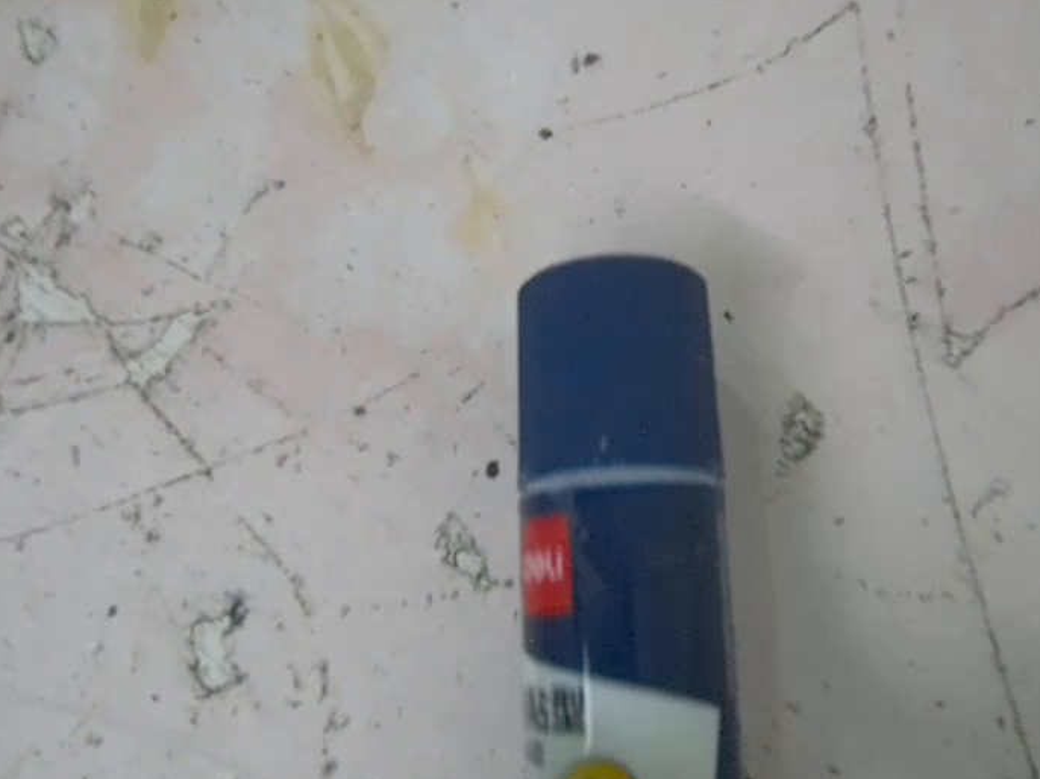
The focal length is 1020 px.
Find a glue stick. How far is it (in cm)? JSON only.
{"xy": [617, 649], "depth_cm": 11.3}
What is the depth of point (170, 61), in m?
0.183
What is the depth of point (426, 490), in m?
0.150
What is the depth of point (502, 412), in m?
0.151
